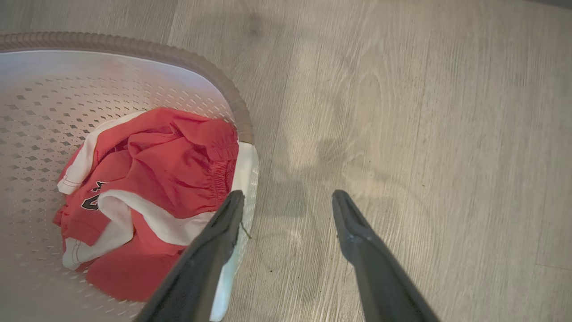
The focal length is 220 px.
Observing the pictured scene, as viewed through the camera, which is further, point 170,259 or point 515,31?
point 515,31

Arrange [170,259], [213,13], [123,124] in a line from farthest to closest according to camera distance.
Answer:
[213,13]
[123,124]
[170,259]

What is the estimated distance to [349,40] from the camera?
0.30 m

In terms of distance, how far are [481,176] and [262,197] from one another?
279 millimetres

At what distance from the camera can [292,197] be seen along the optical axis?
286 mm

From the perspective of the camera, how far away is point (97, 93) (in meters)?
0.23

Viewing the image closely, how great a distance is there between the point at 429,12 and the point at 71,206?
0.51 meters

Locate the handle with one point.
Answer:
[248,165]

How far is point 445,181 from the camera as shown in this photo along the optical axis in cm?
27.4

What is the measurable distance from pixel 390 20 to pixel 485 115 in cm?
17.8

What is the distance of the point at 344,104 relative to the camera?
292 mm

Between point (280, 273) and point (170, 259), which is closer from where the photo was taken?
point (170, 259)

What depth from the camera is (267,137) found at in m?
0.29

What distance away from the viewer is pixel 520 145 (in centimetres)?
27.1

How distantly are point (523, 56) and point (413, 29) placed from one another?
0.16m

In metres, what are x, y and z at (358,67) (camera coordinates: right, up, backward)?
(0.099, 0.123, -0.295)

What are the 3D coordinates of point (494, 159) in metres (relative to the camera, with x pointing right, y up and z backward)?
(0.267, -0.001, -0.272)

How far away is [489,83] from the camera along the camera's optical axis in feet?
0.93
